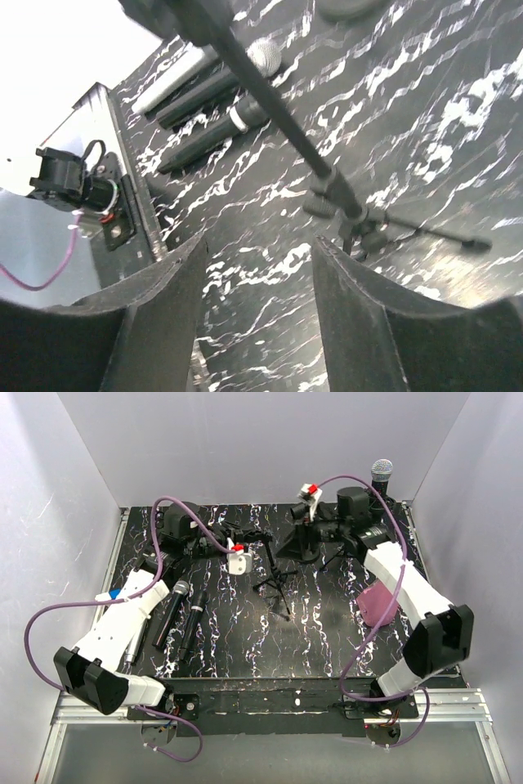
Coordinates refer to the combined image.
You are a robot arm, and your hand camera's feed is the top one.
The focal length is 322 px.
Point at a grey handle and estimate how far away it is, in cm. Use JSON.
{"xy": [176, 78], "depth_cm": 56.5}
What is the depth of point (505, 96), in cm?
33.4
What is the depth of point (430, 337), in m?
0.048
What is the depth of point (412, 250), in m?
0.338
